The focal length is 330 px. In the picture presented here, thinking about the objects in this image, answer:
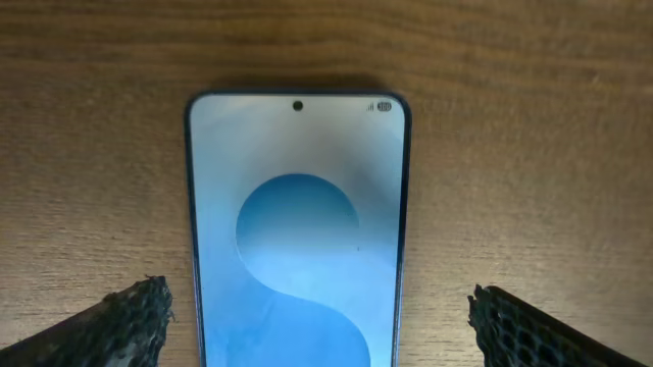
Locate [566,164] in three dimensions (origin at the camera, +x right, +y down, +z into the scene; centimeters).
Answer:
(9.3, -0.8, 12.7)

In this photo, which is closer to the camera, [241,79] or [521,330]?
[521,330]

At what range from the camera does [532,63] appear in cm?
12.0

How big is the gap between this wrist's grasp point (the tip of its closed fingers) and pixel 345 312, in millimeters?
33

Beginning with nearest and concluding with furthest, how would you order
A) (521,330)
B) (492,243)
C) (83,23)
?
(521,330)
(83,23)
(492,243)

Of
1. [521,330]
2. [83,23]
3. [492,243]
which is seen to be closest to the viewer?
[521,330]

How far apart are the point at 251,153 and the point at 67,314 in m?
0.100

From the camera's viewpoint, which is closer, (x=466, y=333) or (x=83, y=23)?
(x=83, y=23)

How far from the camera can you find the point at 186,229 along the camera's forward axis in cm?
12.6

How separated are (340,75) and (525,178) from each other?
3.22 inches

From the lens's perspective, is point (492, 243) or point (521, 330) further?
point (492, 243)

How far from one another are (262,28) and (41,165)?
0.310ft

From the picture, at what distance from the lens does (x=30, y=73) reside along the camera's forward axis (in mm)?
114

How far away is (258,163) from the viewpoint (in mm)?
113

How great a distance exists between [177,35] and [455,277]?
13.8cm

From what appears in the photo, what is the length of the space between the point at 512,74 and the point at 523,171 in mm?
37

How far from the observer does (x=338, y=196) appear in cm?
11.6

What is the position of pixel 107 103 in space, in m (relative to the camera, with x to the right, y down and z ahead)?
(-0.078, -0.029, 0.116)

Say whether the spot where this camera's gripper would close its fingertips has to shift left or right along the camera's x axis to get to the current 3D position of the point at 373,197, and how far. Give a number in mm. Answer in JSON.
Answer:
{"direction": "right", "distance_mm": 17}

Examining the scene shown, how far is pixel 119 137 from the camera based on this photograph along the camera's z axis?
0.119m

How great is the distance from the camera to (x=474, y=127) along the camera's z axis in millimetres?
123

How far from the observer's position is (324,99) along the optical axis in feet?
0.363

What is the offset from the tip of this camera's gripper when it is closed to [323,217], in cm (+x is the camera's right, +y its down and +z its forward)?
(0.0, -2.2, 2.2)

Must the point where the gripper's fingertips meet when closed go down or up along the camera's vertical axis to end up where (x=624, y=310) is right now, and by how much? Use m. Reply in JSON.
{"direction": "down", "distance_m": 0.020}

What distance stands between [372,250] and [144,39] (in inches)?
4.28

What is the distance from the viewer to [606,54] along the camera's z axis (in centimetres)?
12.1

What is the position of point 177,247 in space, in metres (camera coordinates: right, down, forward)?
(-0.058, 0.024, 0.127)
